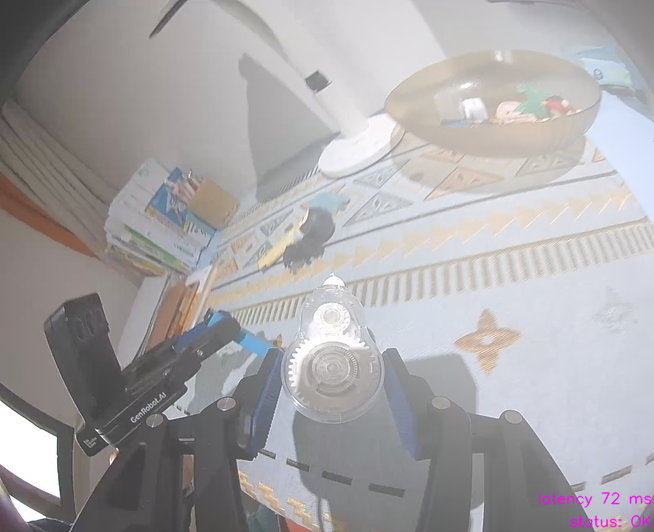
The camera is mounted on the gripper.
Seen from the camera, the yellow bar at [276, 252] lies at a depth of 13.2 inches.
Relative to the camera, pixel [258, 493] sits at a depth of 6.9 inches.
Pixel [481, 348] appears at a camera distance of 5.5 inches.
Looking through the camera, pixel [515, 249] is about 5.9 inches away.
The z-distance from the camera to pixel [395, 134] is 11.7 inches.
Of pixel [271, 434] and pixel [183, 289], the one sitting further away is pixel [183, 289].
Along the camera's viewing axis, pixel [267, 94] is 14.8 inches out.
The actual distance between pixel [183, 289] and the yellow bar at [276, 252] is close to 9.9 inches.
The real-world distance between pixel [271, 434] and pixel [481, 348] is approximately 7.6 inches.
